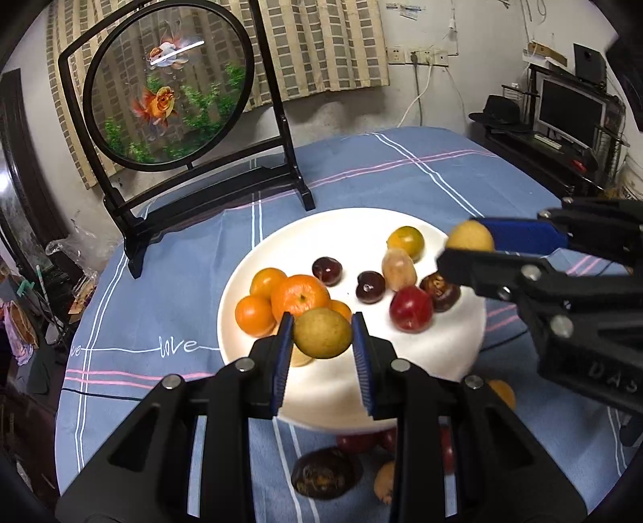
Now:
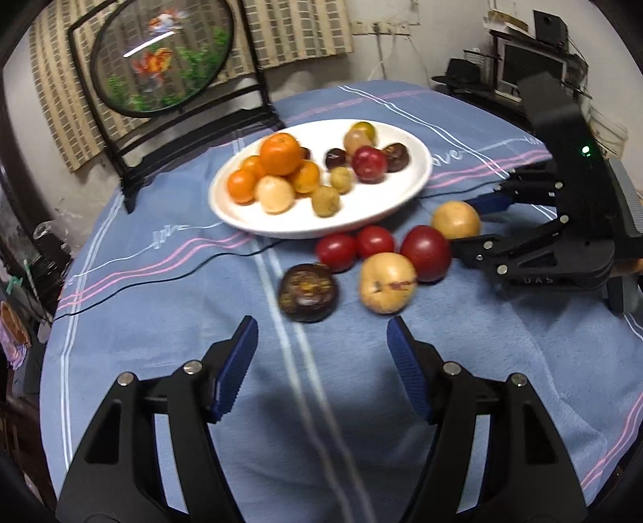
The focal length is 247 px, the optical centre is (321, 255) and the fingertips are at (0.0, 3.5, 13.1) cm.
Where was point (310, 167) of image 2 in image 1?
[336, 318]
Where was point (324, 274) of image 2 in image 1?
[341, 469]
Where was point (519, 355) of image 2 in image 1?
out of view
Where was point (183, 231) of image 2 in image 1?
[189, 352]
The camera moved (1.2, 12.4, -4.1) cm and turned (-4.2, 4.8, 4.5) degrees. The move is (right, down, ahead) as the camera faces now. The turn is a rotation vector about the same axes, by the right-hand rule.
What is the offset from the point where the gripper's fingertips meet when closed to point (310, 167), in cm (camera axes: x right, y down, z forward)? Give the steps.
In image 1: (336, 318)
Lens distortion: small
Corrected for the turn = (336, 318) rotated by (4.2, -4.8, -4.5) degrees = (319, 298)
Shift in y = 298 − 167 = 131 px
Pixels from centre = 298 − 255 = 43 px
Depth = (focal length × move down − pixels from centre × move ahead) ÷ shift = (247 × 12.4 − 43 × (-4.1)) ÷ 131 = (3062.8 − (-176.3)) ÷ 131 = 3239.1 ÷ 131 = 24.7 cm
Right of the camera ≈ -1.2 cm
Down from the camera ≈ -9.1 cm
Offset = (right, down, depth) − fingertips = (-1.2, -9.1, 24.7) − (0.0, 3.5, 13.1) = (-1.2, -12.6, 11.6) cm
Would the fingertips close on that exact spot? no
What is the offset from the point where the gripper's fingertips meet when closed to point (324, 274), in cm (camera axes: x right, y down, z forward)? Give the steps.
In image 1: (341, 469)
Lens distortion: too large to triangulate
Estimated depth ≈ 17.6 cm
Right of the camera = (x − centre x) × depth ÷ focal length = (324 − 321) × 17.6 ÷ 247 = 0.2 cm
Down from the camera = (y − centre y) × depth ÷ focal length = (274 − 255) × 17.6 ÷ 247 = 1.4 cm
Offset = (right, down, depth) − fingertips = (0.2, 1.4, 17.6) − (0.0, 3.5, 13.1) = (0.2, -2.1, 4.5) cm
Would the fingertips close on that exact spot? no
